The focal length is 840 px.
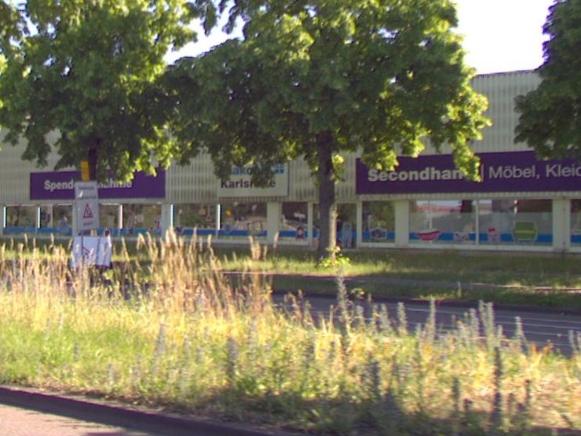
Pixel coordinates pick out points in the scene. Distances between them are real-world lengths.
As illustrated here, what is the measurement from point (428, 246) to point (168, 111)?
12133 mm

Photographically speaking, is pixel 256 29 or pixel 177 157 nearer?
pixel 256 29

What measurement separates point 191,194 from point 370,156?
35.8 feet

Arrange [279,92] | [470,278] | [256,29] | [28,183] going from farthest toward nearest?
[28,183] → [256,29] → [470,278] → [279,92]

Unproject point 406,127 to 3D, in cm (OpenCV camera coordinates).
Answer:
(363, -292, 2950)

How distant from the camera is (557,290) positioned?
23.8 metres

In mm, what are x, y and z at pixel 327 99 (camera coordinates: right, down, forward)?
(909, -3154, 23682)

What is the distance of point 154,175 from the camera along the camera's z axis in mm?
33770

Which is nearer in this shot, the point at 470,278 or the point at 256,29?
the point at 470,278

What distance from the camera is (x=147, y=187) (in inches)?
1626

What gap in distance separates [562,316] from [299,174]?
1908 centimetres

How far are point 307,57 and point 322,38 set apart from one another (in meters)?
3.81

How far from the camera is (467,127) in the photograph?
2732 cm

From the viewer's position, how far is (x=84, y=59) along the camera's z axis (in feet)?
99.0

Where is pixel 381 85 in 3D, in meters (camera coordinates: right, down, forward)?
(2.47, -3.66, 25.10)

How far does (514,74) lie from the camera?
113ft

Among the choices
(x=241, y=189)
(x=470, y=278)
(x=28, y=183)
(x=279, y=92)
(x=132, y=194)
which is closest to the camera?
(x=279, y=92)

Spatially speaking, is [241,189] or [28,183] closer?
[241,189]

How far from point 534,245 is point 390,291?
42.1ft

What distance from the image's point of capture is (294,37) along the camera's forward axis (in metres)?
24.0

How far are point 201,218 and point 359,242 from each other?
763cm

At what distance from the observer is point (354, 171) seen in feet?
121

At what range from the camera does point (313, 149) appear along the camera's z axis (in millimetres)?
31885
